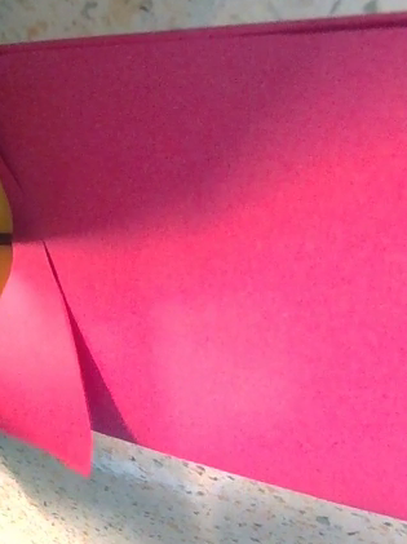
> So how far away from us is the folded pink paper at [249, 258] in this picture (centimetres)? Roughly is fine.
7 centimetres
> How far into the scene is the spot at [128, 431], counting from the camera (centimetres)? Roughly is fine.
13 centimetres
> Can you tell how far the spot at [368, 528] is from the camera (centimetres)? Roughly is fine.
12 centimetres
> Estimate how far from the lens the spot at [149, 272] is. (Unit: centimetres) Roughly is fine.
8 centimetres
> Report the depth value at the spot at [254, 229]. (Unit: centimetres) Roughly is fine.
7 centimetres
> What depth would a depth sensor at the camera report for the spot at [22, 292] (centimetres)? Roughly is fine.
10 centimetres
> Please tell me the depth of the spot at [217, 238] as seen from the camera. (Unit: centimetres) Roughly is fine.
7 centimetres
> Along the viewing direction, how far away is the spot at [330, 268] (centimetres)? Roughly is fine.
7 centimetres
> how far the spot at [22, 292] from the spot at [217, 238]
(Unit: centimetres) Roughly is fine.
5 centimetres
